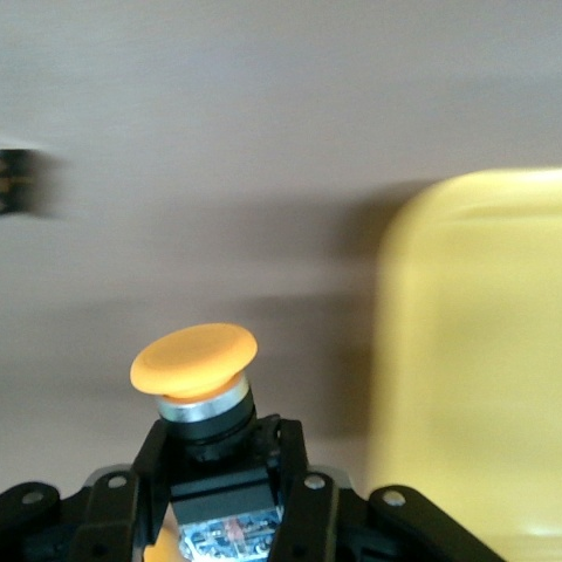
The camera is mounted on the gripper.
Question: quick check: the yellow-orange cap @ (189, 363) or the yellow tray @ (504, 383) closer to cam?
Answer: The nearer one is the yellow-orange cap.

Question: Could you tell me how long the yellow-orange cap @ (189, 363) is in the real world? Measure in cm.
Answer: I'd say 3.9cm.

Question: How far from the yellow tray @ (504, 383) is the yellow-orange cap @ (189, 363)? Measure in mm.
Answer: Straight line: 184mm.

